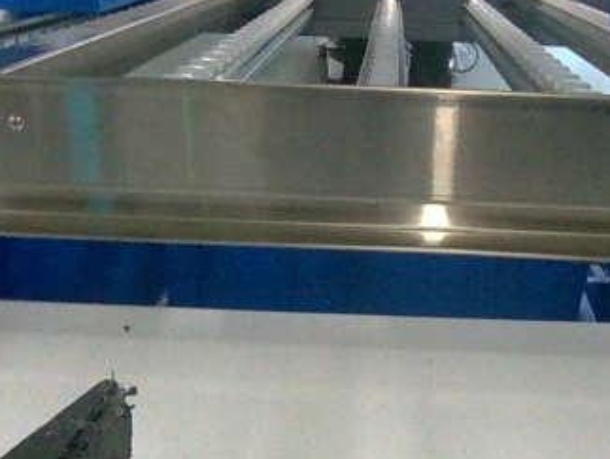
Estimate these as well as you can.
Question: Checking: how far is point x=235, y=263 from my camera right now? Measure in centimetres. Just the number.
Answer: 80.9

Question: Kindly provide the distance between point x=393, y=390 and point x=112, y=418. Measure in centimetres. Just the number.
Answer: 37.4

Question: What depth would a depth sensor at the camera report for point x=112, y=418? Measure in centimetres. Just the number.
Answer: 9.8

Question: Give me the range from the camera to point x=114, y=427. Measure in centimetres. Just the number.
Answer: 9.8

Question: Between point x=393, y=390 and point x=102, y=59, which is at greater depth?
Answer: point x=102, y=59

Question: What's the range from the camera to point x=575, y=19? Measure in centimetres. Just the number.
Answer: 85.3

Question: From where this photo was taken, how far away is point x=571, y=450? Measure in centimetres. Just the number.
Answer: 41.2

